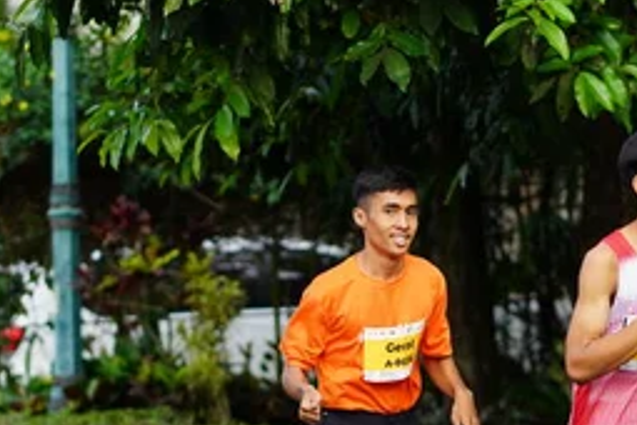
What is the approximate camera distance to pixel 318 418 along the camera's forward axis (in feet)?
35.5

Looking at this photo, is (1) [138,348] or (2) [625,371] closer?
(2) [625,371]

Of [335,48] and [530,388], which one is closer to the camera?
[335,48]

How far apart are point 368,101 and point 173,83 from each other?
4013 mm

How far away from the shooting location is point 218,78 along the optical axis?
14586mm

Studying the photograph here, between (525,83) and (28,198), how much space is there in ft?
34.9

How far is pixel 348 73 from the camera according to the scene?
16.5m

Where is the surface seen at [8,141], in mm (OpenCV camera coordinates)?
(-2119, -487, 25240)

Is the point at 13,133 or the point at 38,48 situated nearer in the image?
the point at 38,48

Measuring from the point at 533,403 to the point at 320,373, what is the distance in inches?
421

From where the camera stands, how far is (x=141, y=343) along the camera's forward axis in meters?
24.4

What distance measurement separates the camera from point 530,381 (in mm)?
22796

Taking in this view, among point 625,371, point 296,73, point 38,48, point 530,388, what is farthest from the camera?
point 530,388

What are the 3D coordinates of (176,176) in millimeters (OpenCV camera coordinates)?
(-765, -195, 19820)

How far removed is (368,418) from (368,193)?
2.20ft

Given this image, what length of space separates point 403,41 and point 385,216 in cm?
347

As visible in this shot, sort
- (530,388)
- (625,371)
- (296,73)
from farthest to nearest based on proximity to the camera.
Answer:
(530,388) > (296,73) > (625,371)

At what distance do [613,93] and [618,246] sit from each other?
414cm

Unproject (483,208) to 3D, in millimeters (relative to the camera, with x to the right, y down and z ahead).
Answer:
(981, -22, 21958)

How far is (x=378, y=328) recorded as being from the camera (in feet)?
35.8

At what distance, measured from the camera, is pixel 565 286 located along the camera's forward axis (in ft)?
78.7

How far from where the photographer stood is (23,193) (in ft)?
85.9

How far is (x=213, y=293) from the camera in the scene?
2256 centimetres
